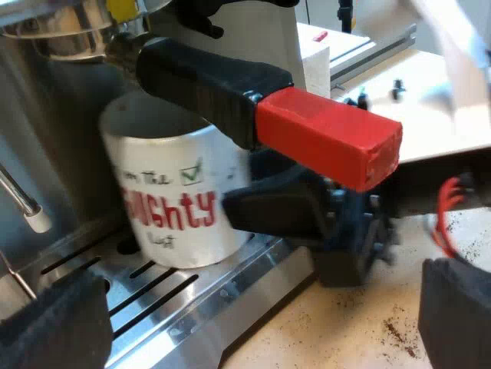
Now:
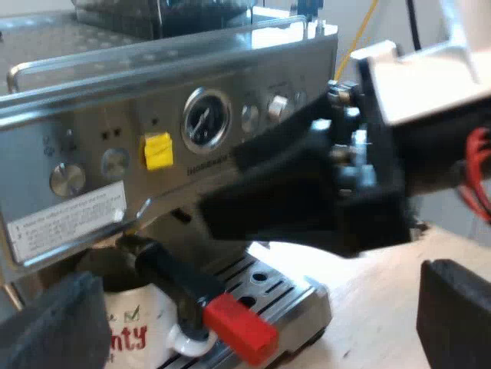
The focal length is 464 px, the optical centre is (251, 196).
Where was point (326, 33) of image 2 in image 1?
out of view
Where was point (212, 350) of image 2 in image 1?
hidden
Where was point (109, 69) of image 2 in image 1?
out of view
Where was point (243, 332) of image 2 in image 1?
[336, 130]
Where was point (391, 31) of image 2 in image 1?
out of view
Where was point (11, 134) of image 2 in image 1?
out of view
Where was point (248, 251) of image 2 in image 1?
hidden
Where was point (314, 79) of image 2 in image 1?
out of view
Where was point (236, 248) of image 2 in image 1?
hidden
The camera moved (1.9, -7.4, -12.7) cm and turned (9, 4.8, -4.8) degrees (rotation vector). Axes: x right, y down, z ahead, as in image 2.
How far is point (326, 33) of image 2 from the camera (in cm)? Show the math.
In image 1: out of view, so can't triangulate
Depth: about 38.4 cm
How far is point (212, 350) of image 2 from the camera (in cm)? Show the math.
In image 1: hidden, so can't triangulate
Depth: about 43.4 cm
